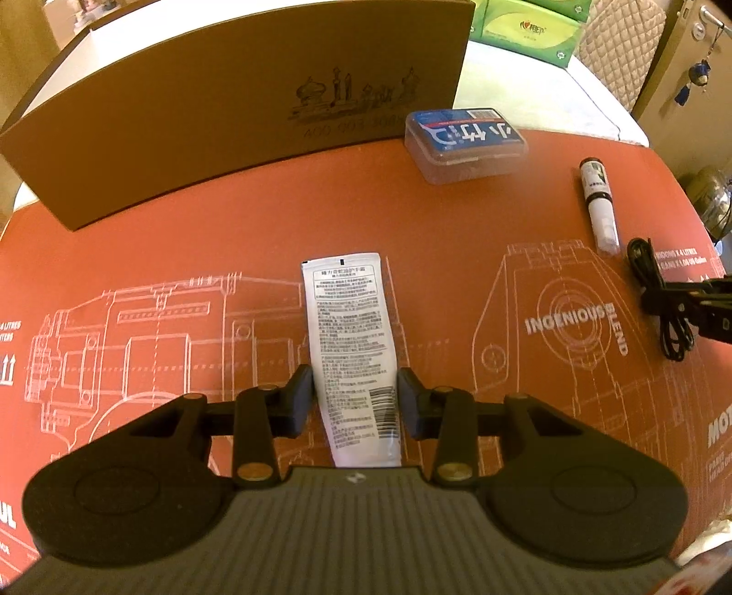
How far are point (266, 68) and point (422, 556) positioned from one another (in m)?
0.223

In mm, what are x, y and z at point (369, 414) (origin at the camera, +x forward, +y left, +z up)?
(147, -6, -56)

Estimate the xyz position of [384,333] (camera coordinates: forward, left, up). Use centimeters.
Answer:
(16.6, -1.3, -2.1)

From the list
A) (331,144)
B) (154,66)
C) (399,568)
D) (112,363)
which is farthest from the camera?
(331,144)

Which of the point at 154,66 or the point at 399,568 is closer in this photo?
the point at 399,568

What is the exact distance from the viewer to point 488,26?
1.049 ft

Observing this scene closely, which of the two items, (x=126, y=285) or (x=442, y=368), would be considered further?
(x=126, y=285)

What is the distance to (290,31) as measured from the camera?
0.148 metres

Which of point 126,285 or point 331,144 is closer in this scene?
point 126,285

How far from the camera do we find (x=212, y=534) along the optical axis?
4.1cm

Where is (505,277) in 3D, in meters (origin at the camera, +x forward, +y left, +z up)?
(0.198, -0.092, 0.008)

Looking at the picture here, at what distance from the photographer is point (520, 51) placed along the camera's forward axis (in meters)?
0.337

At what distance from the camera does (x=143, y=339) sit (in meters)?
0.179

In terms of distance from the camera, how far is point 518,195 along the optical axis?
0.229 m

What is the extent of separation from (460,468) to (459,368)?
0.117 metres

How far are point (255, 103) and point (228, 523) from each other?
0.715 feet

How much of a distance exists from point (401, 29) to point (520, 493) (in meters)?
0.228

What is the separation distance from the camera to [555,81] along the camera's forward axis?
0.317 m

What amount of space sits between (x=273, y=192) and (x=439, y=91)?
5.65 inches

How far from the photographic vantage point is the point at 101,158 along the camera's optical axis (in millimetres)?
173

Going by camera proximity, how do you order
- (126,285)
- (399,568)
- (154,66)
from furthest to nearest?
1. (126,285)
2. (154,66)
3. (399,568)

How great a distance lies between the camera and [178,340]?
179mm

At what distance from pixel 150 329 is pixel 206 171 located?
12.1 centimetres
